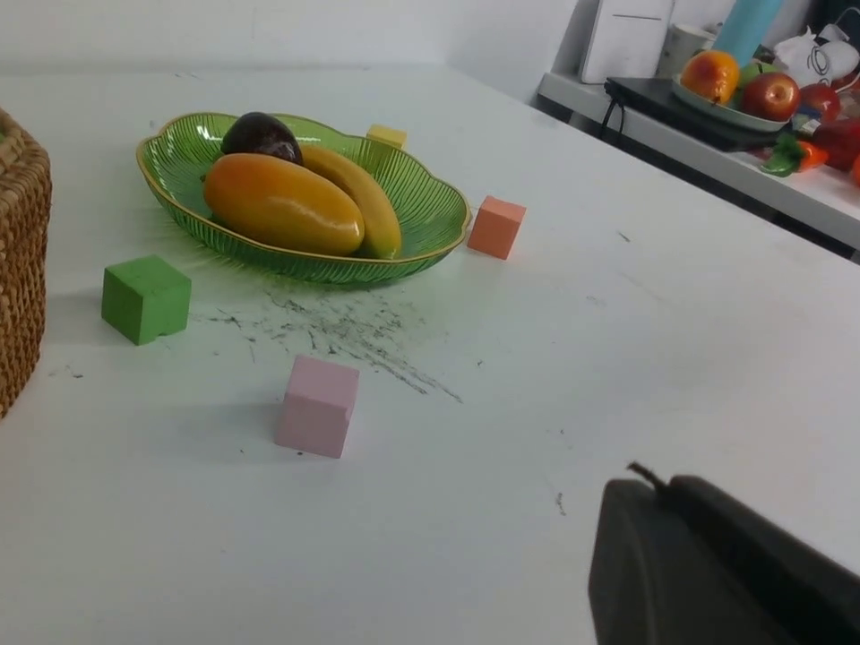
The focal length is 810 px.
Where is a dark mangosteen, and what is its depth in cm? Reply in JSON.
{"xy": [260, 137], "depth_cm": 60.6}
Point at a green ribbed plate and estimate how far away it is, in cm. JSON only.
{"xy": [430, 210], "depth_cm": 65.6}
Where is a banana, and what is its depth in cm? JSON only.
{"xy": [362, 193], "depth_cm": 59.3}
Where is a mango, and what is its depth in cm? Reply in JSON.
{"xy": [282, 202], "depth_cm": 54.8}
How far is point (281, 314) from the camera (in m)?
0.532
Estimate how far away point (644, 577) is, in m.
0.092
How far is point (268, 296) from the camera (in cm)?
54.7
